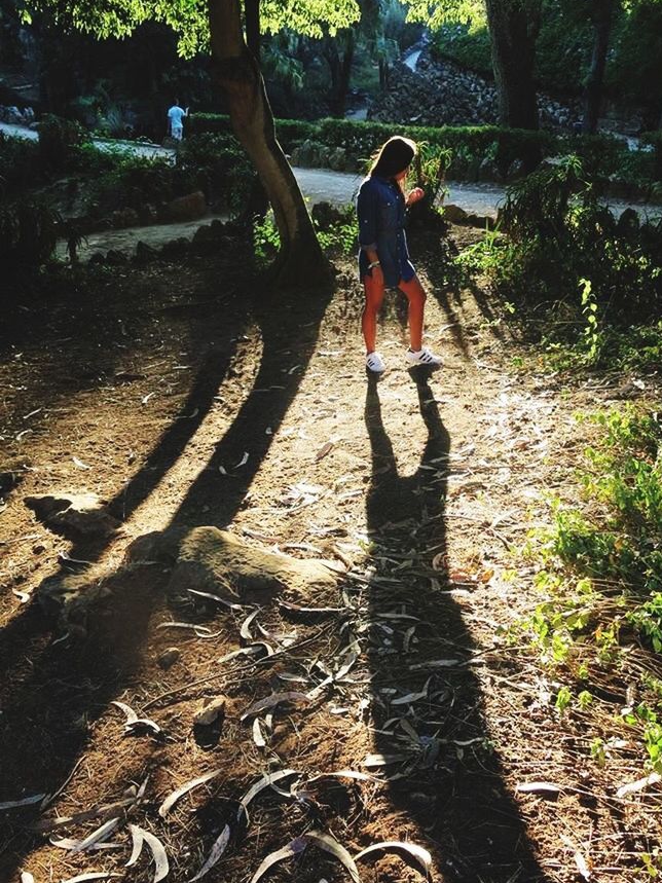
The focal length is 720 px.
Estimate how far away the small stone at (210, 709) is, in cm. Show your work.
Endpoints: (194, 725), (225, 698)
Physical size ≈ 13.6 cm
Size in the image = √((225 - 194)² + (725 - 698)²) = 41 px
Depth = focal length · physical size / size in the image = 720 · 13.6 / 41 = 238.8 cm
